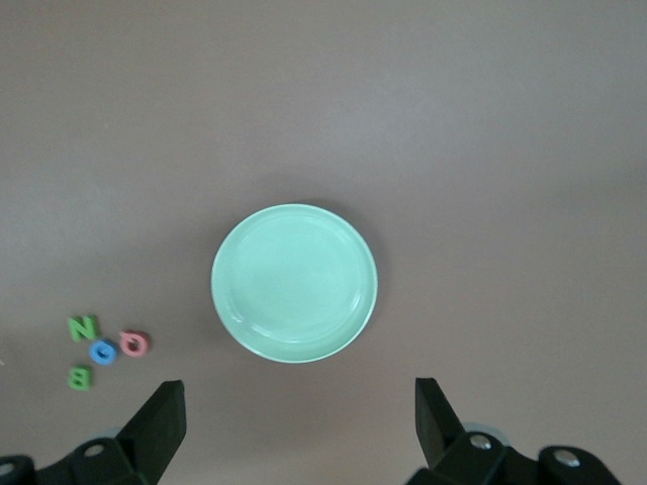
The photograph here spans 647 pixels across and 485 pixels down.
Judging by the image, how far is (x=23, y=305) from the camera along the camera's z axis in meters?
0.50

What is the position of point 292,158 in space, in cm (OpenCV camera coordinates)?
(-4.0, -10.3, 46.6)

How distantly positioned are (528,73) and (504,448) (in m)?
0.47

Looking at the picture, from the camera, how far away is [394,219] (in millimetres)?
479

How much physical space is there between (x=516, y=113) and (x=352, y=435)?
463mm

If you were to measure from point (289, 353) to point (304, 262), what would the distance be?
117 mm

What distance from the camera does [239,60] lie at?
0.45 metres

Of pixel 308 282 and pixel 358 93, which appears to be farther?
pixel 308 282

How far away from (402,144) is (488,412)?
37.5 centimetres

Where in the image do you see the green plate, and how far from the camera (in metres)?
[294, 281], 0.492 metres

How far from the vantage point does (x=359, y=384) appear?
519 mm

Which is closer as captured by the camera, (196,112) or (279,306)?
(196,112)

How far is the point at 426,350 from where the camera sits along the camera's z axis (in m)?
0.51

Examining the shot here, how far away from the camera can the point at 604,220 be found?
1.564ft

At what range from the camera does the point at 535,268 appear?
48.9 centimetres

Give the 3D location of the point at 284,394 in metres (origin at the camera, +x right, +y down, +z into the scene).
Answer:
(-0.055, 0.202, 0.523)

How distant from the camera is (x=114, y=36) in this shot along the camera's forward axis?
444 mm
